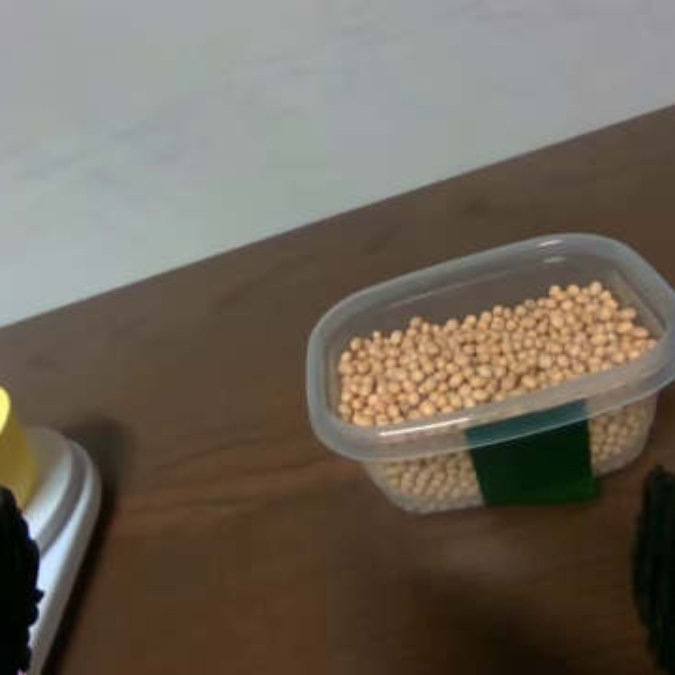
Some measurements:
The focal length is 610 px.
Prompt: With x right, y down, z forward as the camera axes, give the position of the green label relative to the gripper's fingertips in inches.
Response: (3.5, 0.8, 6.1)

